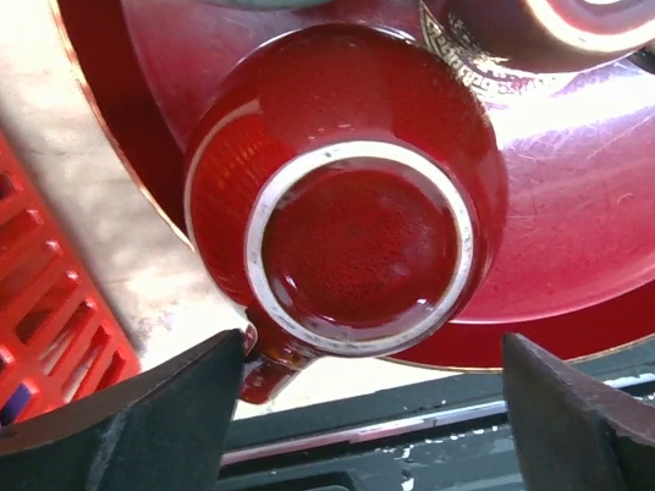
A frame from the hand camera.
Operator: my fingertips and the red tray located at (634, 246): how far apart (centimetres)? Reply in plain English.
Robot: The red tray located at (634, 246) is 13.7 cm away.
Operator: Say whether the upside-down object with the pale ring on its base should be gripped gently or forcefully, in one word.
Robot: Gently
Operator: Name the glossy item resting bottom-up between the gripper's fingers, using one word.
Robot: Mug
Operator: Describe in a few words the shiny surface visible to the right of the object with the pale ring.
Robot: A glossy red tray
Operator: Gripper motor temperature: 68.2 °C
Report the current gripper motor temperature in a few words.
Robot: 68.2 °C
